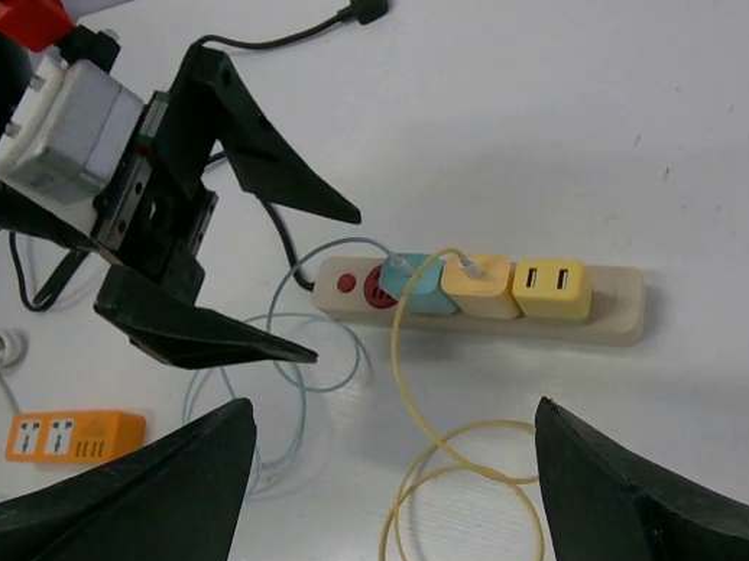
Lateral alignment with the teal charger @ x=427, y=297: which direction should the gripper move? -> right
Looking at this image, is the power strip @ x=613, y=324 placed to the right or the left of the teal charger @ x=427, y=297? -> right
